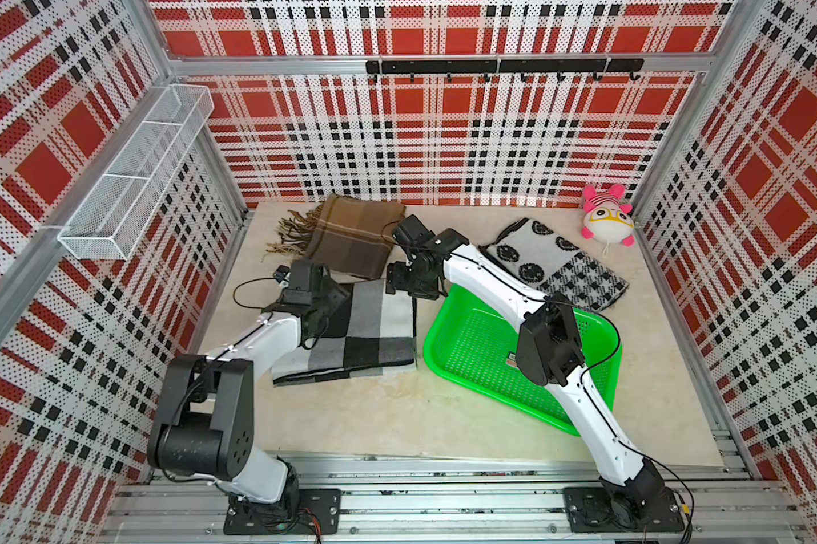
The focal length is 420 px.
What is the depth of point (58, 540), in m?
0.65
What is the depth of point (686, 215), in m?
1.05
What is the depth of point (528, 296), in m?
0.64
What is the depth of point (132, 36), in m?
0.83
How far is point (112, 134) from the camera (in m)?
0.77
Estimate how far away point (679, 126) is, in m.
1.03
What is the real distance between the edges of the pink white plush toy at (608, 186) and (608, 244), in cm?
19.7
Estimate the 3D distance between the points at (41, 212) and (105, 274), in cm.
16.0
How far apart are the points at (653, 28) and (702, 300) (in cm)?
62.4
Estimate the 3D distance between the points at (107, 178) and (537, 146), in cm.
96.1
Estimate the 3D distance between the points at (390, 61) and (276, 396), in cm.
75.7
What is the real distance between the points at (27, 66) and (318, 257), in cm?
64.0
